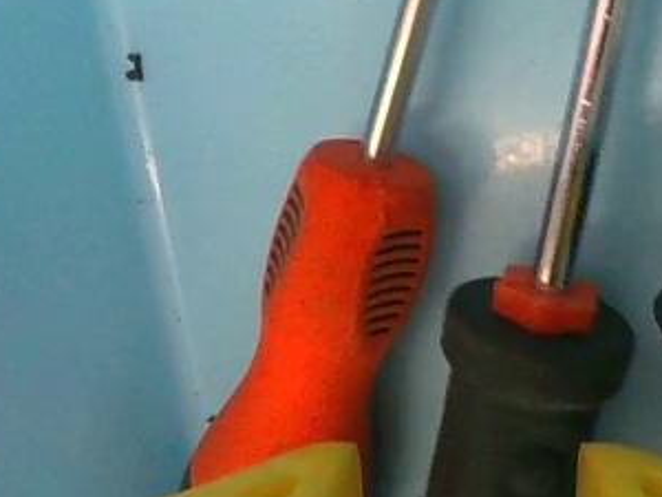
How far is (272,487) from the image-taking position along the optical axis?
8.5cm

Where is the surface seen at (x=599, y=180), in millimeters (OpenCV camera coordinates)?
(37, -9, 115)

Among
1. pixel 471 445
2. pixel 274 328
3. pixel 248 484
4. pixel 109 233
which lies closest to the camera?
pixel 248 484

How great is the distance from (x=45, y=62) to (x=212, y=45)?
0.03 meters

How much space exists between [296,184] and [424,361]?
0.04 metres

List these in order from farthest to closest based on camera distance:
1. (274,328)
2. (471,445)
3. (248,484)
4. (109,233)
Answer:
(109,233) → (274,328) → (471,445) → (248,484)

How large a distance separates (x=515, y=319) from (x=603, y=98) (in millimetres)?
29

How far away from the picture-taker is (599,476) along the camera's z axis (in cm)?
8.1

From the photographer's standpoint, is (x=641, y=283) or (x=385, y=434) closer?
(x=641, y=283)

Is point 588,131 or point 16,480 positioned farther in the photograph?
point 16,480

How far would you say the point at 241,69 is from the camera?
142mm

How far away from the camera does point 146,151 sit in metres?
0.16

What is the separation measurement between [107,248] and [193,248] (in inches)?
0.56

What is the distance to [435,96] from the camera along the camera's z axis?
0.406ft

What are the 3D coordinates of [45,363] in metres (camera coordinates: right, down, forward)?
(-0.044, 0.017, 0.146)

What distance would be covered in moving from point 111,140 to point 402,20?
0.06 meters

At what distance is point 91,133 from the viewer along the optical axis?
0.501 ft

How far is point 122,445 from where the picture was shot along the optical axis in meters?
0.16

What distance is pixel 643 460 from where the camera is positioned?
0.08 metres

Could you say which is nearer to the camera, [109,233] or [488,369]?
[488,369]

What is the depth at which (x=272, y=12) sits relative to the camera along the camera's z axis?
0.442 feet

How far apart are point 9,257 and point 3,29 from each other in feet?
0.11

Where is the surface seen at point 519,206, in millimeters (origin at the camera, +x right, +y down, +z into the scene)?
(27, -6, 123)
